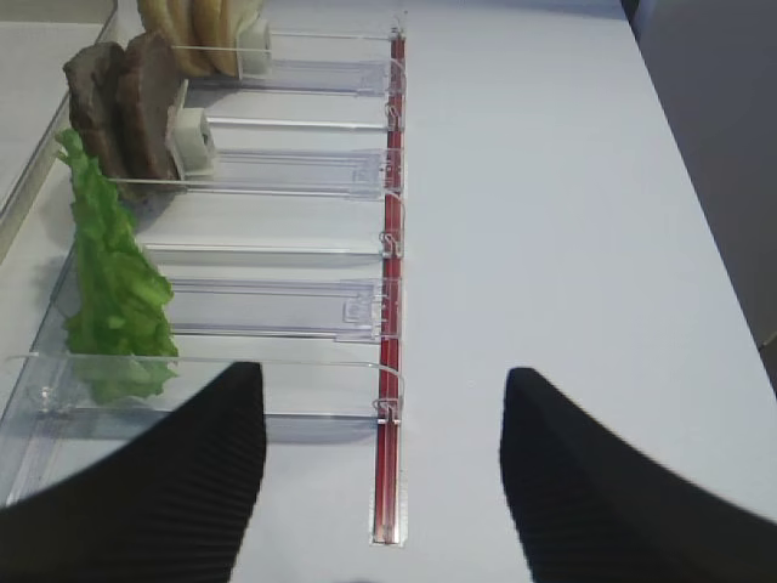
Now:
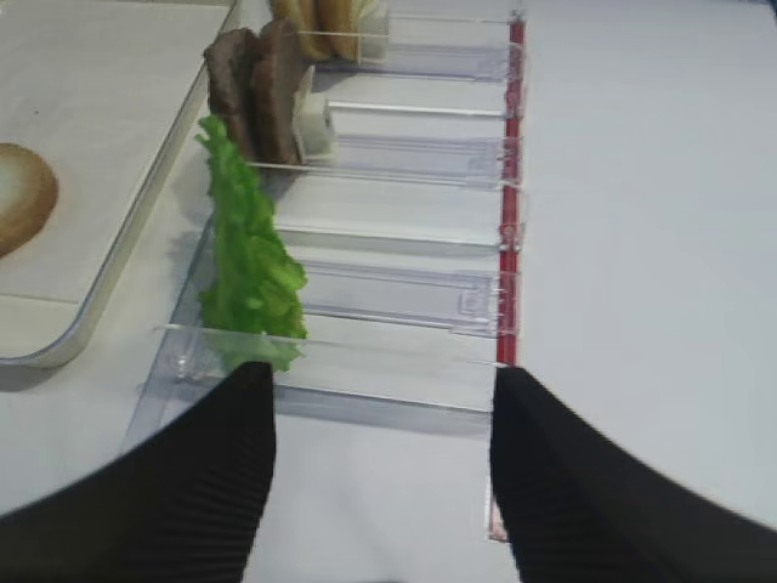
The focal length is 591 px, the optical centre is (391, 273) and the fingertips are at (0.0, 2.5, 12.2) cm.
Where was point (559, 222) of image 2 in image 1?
[438, 228]
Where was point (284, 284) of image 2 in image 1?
[149, 301]
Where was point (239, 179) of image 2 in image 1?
[95, 192]
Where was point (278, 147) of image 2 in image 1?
[150, 162]
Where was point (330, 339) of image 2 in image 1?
[207, 355]
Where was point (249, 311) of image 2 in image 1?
[111, 331]
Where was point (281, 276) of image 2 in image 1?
[145, 292]
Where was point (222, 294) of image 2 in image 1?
[86, 317]
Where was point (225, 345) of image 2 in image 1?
[93, 373]
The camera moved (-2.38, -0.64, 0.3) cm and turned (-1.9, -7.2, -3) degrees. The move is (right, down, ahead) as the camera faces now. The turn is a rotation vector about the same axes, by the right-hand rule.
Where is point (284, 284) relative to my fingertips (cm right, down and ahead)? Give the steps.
Match in image 1: (149, 301)
Lens distortion: small
Corrected for the turn = (149, 301) rotated by (1.9, 7.2, 3) degrees = (231, 270)
Disparity in x = 231 − 284 = -53 px
Pixels from centre = 231 − 391 = -160 px
Depth = (focal length × move right − pixels from centre × move ahead) / disparity = (591 × (-2.38) − (-160) × 0.3) / (-53) = (-1406.58 − (-48)) / (-53) = -1358.58 / (-53) = 25.6 cm
Right of the camera = (x − centre x) × depth / focal length = (284 − 391) × 25.6 / 591 = -4.6 cm
Down from the camera = (y − centre y) × depth / focal length = (284 − 273) × 25.6 / 591 = 0.5 cm
Offset = (right, down, depth) − fingertips = (-4.6, 0.5, 25.6) − (0.0, 2.5, 12.2) = (-4.6, -2.0, 13.4) cm
Would the fingertips close on that exact spot? no
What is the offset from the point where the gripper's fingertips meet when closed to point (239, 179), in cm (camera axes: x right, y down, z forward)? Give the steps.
Match in image 1: (95, 192)
Lens distortion: small
Corrected for the turn = (95, 192) rotated by (1.9, 7.2, 3) degrees = (186, 164)
Disparity in x = 186 − 239 = -53 px
Pixels from centre = 186 − 391 = -205 px
Depth = (focal length × move right − pixels from centre × move ahead) / disparity = (591 × (-2.38) − (-205) × 0.3) / (-53) = (-1406.58 − (-61.5)) / (-53) = -1345.08 / (-53) = 25.4 cm
Right of the camera = (x − centre x) × depth / focal length = (239 − 391) × 25.4 / 591 = -6.5 cm
Down from the camera = (y − centre y) × depth / focal length = (179 − 273) × 25.4 / 591 = -4.0 cm
Offset = (right, down, depth) − fingertips = (-6.5, -4.0, 25.4) − (0.0, 2.5, 12.2) = (-6.5, -6.5, 13.2) cm
Would the fingertips close on that exact spot? no
